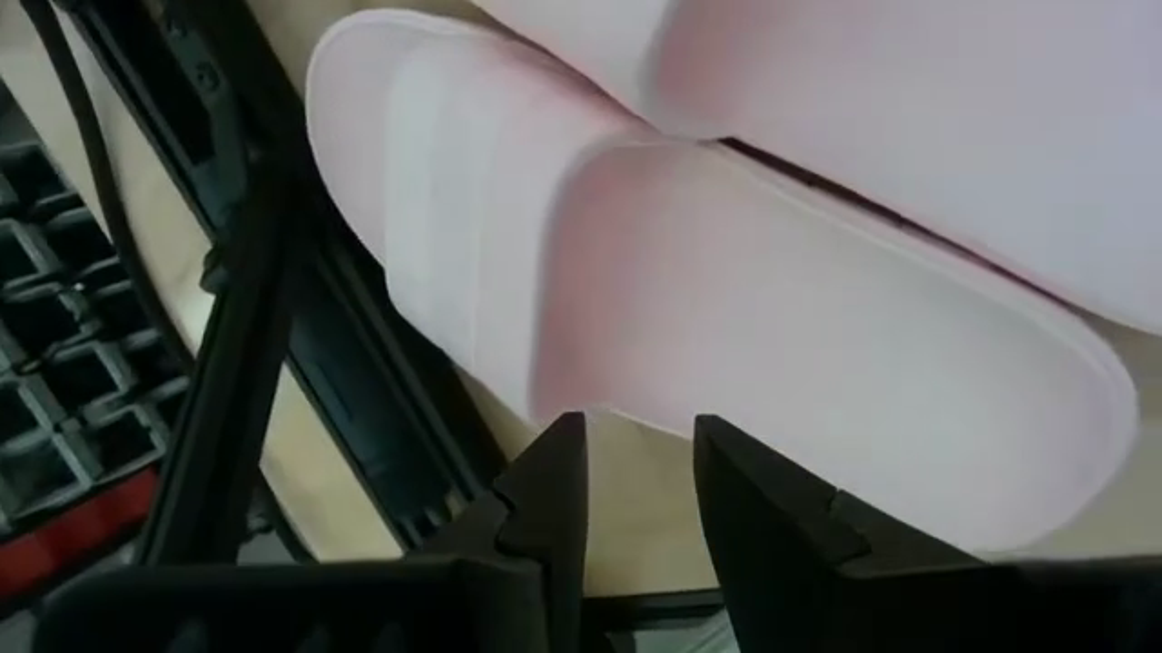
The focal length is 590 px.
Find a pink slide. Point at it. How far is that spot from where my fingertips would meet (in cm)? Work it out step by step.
Where the fingertips would meet: pixel (640, 435), depth ≈ 11.0 cm
Pink slide: pixel (970, 401), depth ≈ 15.8 cm
Forward = object depth - fingertip depth = 15.8 - 11.0 = 4.8 cm
Right of the fingertips ≈ 9.4 cm
Down from the fingertips ≈ 0.0 cm
Distance = √(forward² + right² + down²) = √(4.8² + 9.4² + 0.0²) = 10.6 cm
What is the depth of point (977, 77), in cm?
12.7
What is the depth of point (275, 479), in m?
0.34
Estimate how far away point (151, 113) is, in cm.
24.7
